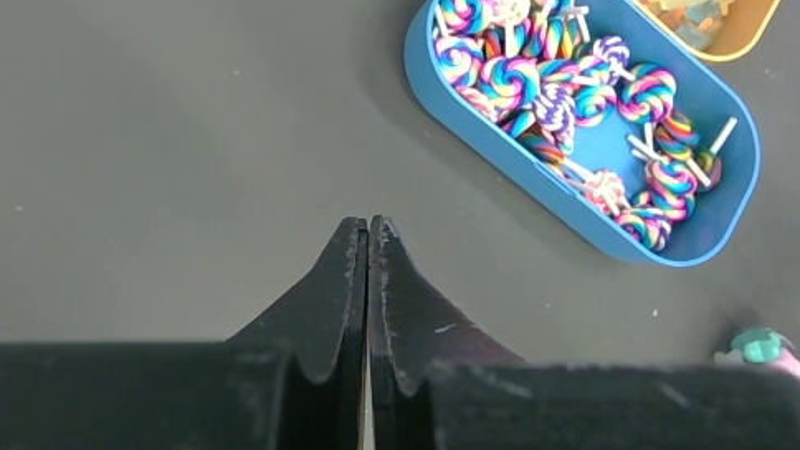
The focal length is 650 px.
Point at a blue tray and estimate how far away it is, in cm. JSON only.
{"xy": [706, 100], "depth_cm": 34.0}
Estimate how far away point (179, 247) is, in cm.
29.0
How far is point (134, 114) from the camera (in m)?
0.292
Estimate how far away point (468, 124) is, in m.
0.305
